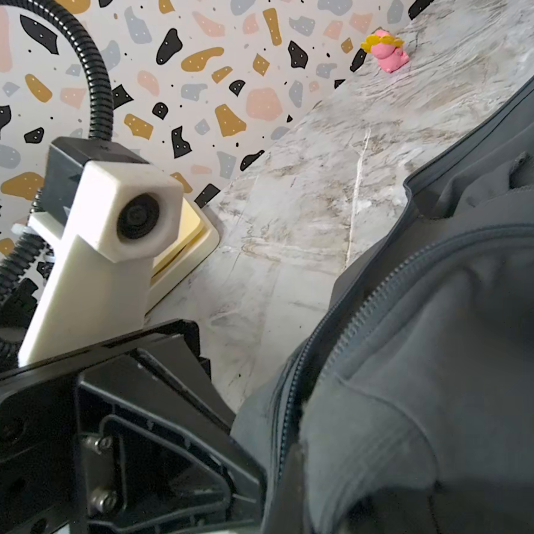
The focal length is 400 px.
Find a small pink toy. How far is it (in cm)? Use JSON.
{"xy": [384, 45], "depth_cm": 54.2}
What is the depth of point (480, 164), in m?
0.322
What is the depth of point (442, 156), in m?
0.359
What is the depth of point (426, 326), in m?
0.104
